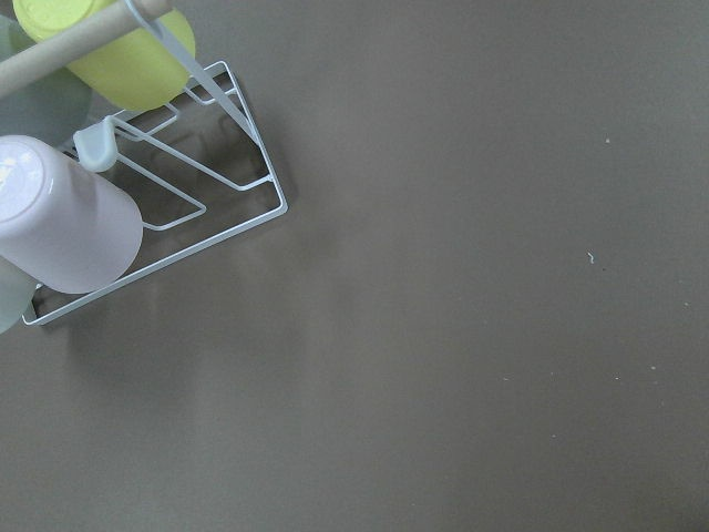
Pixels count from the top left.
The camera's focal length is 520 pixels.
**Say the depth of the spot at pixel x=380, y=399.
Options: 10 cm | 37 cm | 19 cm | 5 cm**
37 cm

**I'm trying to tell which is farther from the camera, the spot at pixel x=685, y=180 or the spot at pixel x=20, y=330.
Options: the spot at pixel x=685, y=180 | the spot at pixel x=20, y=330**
the spot at pixel x=20, y=330

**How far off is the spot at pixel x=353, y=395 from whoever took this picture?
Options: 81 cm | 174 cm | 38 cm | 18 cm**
38 cm

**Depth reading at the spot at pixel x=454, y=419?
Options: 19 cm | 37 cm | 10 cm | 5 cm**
37 cm

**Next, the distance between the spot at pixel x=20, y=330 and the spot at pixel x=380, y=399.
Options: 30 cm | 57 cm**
30 cm

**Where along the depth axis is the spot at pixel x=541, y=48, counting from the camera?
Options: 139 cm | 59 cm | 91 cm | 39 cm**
39 cm

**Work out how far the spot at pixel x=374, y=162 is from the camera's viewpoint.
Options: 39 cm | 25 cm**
39 cm

